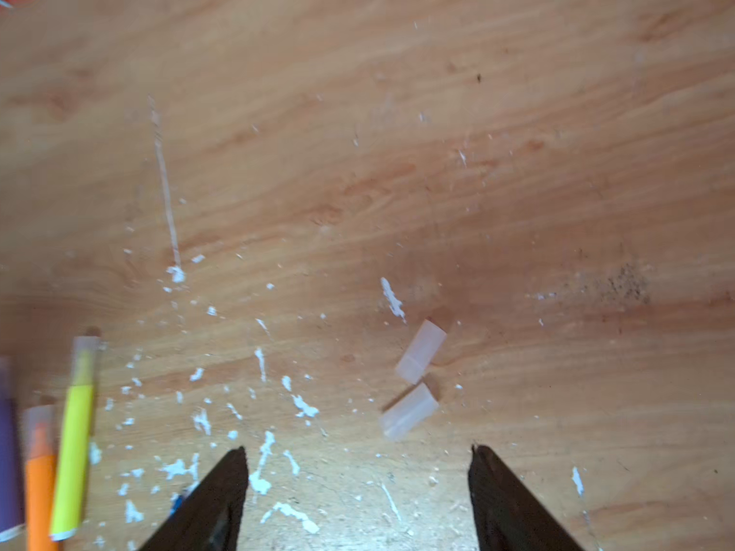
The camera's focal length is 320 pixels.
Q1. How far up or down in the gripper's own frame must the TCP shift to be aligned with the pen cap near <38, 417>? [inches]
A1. 4.8 in down.

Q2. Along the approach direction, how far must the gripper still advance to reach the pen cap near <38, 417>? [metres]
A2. 0.124 m.

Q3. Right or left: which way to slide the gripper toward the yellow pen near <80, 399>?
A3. Left.

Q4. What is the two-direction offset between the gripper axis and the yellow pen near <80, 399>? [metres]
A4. 0.221 m left, 0.102 m down.

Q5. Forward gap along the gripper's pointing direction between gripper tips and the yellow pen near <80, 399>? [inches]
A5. 4.8 in.

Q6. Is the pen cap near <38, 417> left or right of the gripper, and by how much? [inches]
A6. 10.4 in left.

